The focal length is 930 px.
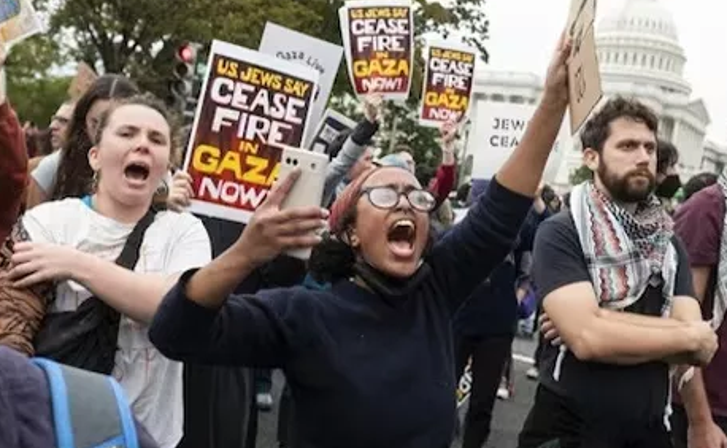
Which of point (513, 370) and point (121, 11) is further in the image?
point (121, 11)

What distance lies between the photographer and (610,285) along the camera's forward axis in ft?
9.17

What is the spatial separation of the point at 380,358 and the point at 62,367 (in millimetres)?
1147

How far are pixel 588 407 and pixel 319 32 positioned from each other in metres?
22.0

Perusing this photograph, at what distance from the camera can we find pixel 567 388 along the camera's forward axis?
2.79m

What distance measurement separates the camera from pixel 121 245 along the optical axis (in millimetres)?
2527

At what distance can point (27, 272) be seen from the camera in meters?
2.26

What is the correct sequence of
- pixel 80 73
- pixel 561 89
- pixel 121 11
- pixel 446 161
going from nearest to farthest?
pixel 561 89
pixel 80 73
pixel 446 161
pixel 121 11

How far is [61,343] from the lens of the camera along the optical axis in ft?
7.66

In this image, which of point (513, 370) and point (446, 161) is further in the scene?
point (513, 370)

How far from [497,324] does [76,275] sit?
3.61m

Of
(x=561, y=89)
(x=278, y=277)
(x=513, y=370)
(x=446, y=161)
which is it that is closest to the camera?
(x=561, y=89)

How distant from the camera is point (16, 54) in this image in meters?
28.1

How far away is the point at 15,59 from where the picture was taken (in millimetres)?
28153

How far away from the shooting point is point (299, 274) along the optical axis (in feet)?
12.1

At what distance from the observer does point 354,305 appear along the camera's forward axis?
2404mm

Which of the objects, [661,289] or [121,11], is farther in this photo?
[121,11]

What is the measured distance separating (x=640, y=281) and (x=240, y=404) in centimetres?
138

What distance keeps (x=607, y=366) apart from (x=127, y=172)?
149cm

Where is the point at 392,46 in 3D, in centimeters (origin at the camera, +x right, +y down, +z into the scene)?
(24, -143, 746)

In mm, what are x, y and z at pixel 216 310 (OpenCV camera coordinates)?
(-332, 195, 2119)

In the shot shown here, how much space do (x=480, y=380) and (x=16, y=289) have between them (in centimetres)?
369

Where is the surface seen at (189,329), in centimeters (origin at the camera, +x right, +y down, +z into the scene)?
(-39, 24, 211)
